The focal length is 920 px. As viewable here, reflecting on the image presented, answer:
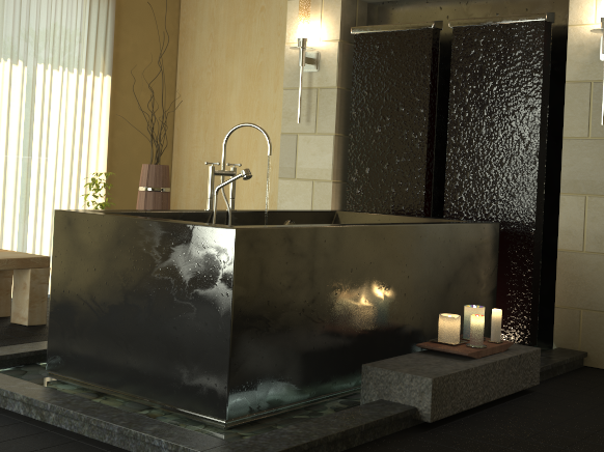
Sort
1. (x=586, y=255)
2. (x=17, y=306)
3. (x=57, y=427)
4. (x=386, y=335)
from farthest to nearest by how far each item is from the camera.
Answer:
(x=17, y=306) > (x=586, y=255) > (x=386, y=335) > (x=57, y=427)

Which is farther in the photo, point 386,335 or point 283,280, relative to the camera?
point 386,335

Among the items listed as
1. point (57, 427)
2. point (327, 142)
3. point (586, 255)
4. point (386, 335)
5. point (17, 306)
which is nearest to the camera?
point (57, 427)

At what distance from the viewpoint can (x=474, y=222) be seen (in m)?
4.86

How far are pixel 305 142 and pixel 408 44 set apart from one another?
0.99m

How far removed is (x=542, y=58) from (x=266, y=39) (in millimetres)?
2360

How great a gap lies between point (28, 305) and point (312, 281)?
2.29m

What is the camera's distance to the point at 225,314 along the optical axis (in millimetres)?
3379

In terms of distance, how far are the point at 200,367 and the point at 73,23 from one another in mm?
3835

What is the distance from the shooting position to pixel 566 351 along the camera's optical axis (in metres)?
4.97

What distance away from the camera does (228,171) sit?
477 centimetres

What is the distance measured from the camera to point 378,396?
3720 millimetres

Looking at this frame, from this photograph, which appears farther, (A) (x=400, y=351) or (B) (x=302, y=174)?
(B) (x=302, y=174)

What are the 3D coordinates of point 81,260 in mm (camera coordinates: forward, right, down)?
(3886, -928, 145)

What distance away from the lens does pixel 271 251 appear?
3511 mm

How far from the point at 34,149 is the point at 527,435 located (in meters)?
4.11

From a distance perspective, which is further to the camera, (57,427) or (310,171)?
(310,171)

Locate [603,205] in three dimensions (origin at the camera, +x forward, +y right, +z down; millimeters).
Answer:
(4930, 1612, -110)

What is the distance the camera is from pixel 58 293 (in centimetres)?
398

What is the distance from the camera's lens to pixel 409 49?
18.6 ft

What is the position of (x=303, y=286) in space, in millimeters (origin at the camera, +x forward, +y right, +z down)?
(3683, 6, 240)

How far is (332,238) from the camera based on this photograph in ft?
12.5

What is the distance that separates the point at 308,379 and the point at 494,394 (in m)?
0.84
